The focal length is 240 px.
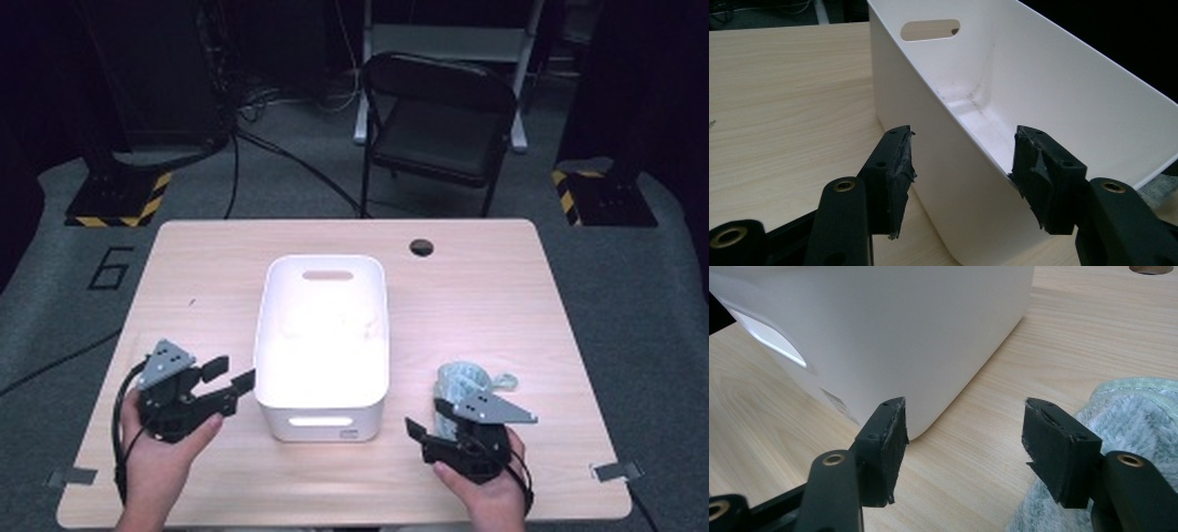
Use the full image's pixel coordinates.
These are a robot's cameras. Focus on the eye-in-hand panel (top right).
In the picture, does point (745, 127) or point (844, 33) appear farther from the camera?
point (844, 33)

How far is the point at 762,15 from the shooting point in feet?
5.066

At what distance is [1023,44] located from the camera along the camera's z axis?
0.998ft

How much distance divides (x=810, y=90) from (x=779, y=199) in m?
0.164

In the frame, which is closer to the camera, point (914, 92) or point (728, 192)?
point (914, 92)

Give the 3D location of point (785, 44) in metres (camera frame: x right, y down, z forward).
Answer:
(-0.261, -0.148, 0.394)

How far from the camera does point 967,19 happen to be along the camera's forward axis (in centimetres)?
31.6

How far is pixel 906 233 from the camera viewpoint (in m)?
0.228

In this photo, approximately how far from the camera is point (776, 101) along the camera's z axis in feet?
1.010

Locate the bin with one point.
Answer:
(1051, 71)

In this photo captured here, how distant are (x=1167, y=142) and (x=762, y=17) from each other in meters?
2.042

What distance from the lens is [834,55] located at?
39.8 centimetres

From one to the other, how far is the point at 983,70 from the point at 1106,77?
163 millimetres

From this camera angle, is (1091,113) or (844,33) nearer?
(1091,113)

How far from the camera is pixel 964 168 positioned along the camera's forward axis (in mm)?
141

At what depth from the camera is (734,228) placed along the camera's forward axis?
2.17 inches

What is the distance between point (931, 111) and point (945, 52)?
0.191m

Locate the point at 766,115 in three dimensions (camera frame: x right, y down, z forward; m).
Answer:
(-0.214, -0.021, 0.289)
